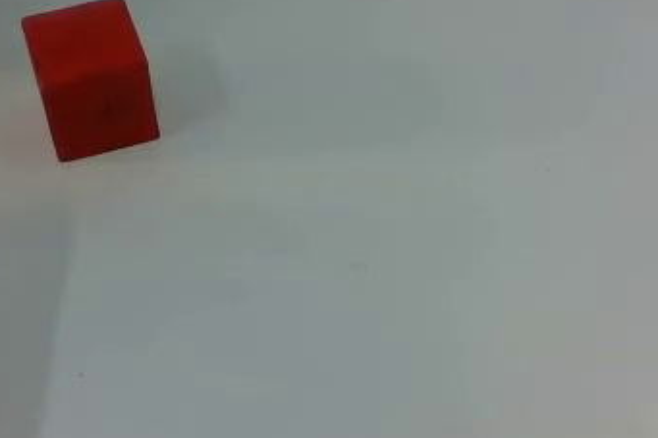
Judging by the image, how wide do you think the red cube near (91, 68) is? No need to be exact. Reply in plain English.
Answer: Probably around 5 cm.
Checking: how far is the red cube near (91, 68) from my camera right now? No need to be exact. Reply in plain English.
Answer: It's roughly 51 cm from the lens.
